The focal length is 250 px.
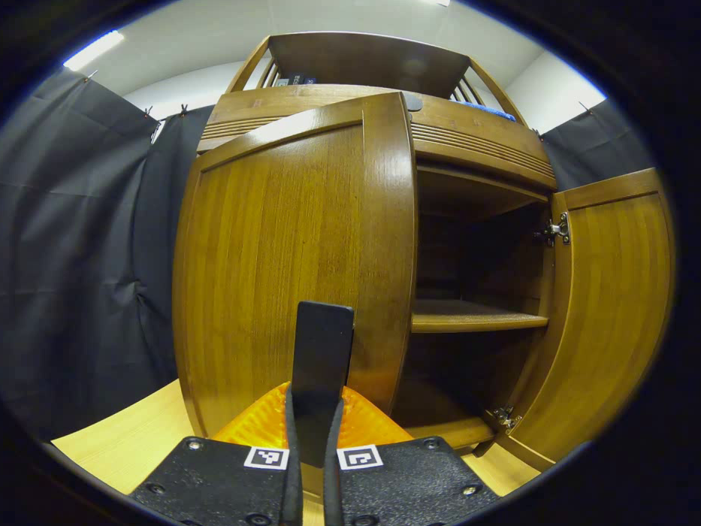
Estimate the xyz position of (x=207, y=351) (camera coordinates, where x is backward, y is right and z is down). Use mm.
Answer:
(-206, -148, 107)

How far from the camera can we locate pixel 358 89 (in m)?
0.276

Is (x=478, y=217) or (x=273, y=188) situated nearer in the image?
(x=273, y=188)

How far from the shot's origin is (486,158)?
0.880ft

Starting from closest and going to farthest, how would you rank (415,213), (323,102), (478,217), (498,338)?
(415,213), (323,102), (498,338), (478,217)

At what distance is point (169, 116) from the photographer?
30.80 inches

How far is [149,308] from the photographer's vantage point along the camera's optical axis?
737 mm

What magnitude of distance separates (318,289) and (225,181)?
162 millimetres

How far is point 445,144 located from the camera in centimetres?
26.8

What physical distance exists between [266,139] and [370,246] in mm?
153

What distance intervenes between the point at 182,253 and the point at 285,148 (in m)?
0.181

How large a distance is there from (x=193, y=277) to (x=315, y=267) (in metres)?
0.157

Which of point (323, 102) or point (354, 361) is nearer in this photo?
point (354, 361)

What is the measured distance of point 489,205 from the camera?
0.390 metres

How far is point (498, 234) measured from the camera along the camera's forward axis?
46.1 cm

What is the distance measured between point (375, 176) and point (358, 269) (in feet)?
0.217

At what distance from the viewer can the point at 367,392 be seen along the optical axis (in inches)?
4.96

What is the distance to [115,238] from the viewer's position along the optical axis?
60.6 cm

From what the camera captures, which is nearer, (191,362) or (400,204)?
(400,204)

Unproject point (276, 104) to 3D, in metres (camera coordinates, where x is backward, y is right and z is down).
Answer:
(-0.266, -0.096, -0.263)

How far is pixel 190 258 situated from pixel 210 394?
186 mm

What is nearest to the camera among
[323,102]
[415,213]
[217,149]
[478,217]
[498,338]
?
[415,213]

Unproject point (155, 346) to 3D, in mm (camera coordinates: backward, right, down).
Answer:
(-720, -823, 410)
